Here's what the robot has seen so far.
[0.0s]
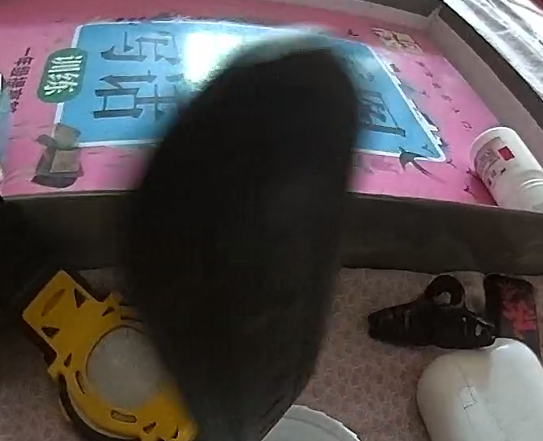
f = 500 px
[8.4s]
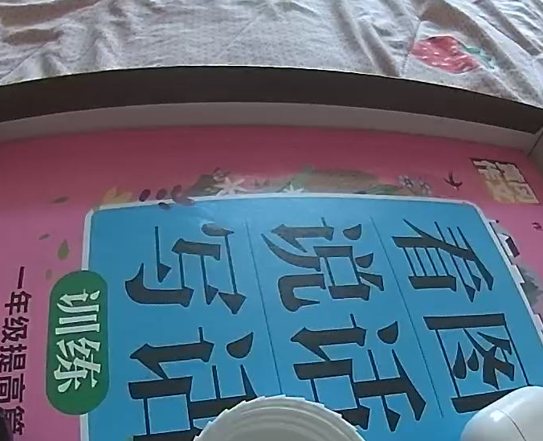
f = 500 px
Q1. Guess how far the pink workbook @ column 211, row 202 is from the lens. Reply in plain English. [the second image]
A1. Looks like 7.5 in.

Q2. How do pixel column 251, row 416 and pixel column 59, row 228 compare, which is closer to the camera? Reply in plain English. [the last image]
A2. Closer: pixel column 251, row 416

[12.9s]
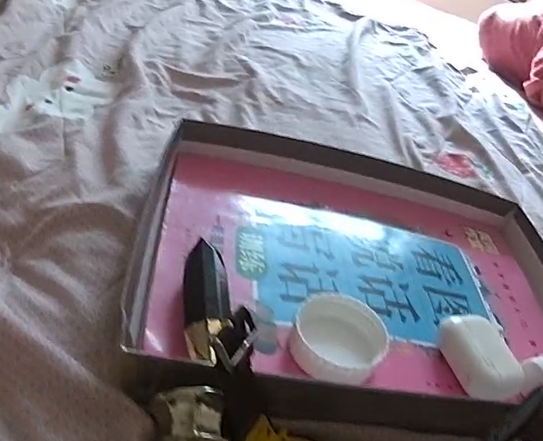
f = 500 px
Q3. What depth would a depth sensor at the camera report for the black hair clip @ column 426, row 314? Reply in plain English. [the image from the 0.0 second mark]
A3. Estimated at 6.2 in.

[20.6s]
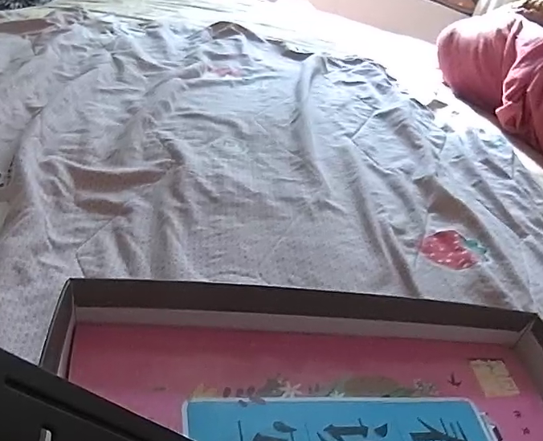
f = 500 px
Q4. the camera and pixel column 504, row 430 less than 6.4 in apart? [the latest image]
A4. no

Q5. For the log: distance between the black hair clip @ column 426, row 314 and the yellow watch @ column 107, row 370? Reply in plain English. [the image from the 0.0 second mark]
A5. approx 4.0 in

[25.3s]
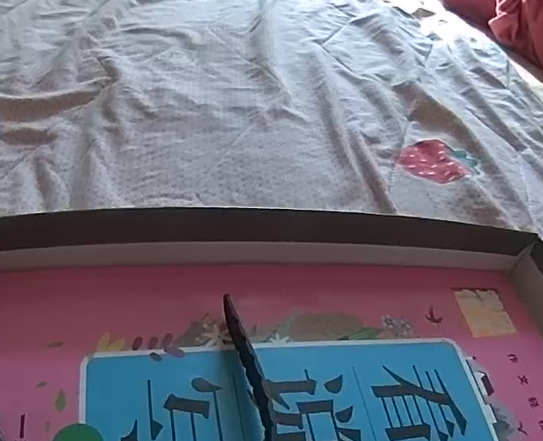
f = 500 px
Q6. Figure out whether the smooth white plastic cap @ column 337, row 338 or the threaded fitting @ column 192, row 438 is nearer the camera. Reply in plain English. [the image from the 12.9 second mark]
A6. Should be the threaded fitting.

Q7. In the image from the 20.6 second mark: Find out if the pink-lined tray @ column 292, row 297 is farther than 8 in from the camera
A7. yes

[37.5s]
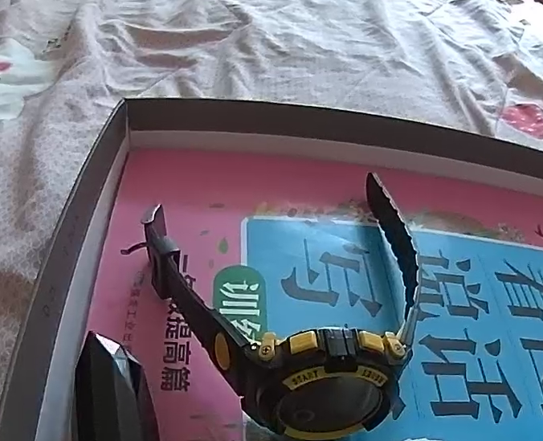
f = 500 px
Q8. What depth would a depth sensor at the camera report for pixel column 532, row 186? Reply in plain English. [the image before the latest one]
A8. That's 15.2 in.

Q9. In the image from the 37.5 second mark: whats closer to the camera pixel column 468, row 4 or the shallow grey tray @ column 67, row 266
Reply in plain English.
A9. I'd say the shallow grey tray @ column 67, row 266.

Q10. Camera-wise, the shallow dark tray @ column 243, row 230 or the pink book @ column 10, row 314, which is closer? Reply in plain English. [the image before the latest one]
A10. I'd say the pink book.

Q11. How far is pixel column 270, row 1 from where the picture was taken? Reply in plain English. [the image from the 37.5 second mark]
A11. The camera is 17.9 in from pixel column 270, row 1.

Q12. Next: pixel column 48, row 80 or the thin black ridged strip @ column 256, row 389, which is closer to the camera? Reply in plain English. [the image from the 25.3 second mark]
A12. Going with the thin black ridged strip @ column 256, row 389.

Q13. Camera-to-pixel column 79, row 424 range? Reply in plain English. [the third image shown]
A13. Estimated at 7.1 in.

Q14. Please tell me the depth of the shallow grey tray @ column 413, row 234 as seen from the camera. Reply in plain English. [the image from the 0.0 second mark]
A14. Estimated at 6.2 in.

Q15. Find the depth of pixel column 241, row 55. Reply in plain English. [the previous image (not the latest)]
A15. Its depth is about 16.9 in.

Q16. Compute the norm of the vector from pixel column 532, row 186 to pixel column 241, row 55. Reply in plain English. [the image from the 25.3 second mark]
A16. I get 10.7 in.

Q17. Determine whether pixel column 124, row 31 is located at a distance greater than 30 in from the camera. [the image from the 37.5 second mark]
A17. no

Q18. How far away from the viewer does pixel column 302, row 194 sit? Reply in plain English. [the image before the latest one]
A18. Its depth is about 11.6 in.

